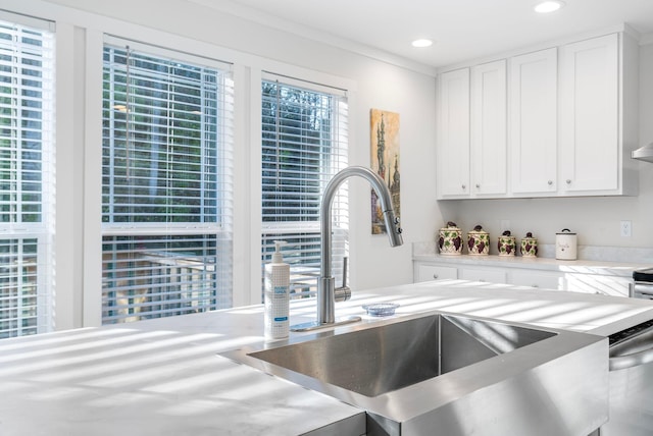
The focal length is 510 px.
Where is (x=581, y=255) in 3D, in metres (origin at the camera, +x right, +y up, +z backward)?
(1.90, -0.28, -3.82)

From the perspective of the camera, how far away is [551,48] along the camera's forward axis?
3.67 meters

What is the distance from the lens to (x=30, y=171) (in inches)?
92.0

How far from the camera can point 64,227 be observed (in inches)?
94.8

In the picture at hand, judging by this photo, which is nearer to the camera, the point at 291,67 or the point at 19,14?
the point at 19,14

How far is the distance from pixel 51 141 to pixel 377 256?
2.37 meters

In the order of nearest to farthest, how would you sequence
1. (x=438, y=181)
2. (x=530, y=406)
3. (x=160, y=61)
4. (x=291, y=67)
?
(x=530, y=406)
(x=160, y=61)
(x=291, y=67)
(x=438, y=181)

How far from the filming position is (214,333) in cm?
128

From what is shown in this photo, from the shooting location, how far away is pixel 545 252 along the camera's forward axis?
4039 mm

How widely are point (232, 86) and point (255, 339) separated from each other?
2.17 m

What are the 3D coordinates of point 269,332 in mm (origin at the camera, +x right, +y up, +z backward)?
(-134, -271, -1205)

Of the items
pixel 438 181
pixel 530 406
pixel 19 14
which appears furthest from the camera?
pixel 438 181

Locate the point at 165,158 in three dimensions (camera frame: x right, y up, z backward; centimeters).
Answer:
(-88, 33, -279)

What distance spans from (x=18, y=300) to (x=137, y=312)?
55cm

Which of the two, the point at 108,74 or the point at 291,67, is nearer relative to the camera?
the point at 108,74

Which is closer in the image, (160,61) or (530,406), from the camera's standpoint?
(530,406)

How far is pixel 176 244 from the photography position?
284 cm

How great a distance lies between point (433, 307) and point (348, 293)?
345 mm

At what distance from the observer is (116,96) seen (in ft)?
8.55

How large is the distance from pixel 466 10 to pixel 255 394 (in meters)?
2.96

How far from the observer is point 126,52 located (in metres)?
2.64

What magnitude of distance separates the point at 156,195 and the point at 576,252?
9.90ft

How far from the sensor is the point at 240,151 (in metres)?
3.08
